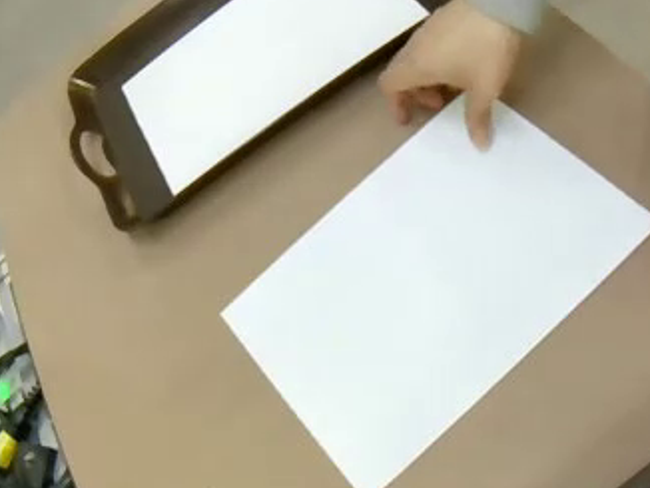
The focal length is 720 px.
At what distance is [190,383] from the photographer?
0.585 metres

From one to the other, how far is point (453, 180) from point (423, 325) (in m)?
0.124

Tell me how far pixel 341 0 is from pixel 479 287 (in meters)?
0.355

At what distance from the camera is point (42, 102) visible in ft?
2.813

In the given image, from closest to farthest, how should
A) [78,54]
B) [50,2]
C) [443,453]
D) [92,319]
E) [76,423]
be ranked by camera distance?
[443,453]
[76,423]
[92,319]
[78,54]
[50,2]

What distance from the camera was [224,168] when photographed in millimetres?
657

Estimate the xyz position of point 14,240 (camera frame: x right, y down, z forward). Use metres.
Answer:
(-0.351, -0.010, 0.764)

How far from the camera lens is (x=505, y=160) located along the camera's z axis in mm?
560

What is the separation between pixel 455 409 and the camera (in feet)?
1.592

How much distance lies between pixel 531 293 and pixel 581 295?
36 millimetres

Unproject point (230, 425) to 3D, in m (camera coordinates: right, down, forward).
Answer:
(-0.077, 0.141, 0.552)

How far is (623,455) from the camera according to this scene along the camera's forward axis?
42.5 cm

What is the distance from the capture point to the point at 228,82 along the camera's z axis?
2.364ft

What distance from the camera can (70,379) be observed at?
0.641m

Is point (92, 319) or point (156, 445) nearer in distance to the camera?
point (156, 445)

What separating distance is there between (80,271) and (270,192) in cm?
21.6

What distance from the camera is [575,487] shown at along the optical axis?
42.9 centimetres

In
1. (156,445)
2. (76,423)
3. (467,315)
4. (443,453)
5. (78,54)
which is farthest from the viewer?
(78,54)

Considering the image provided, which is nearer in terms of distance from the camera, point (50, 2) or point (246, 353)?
point (246, 353)

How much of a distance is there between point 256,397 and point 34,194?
402mm

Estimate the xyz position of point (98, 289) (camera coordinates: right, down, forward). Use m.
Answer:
(-0.220, 0.041, 0.674)

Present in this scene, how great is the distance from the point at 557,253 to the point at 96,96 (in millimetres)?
552

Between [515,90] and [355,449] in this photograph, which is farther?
[515,90]
